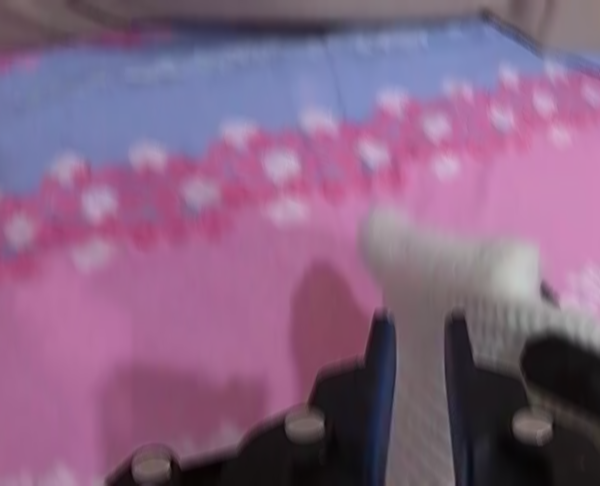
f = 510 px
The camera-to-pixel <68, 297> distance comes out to 412 mm.
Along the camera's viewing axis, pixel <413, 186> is 511 mm out.
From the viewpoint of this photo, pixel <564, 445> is 74 mm away.
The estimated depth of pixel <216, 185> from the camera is 490 mm.
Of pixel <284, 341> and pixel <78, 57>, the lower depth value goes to pixel <284, 341>.
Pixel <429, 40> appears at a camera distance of 627 mm.
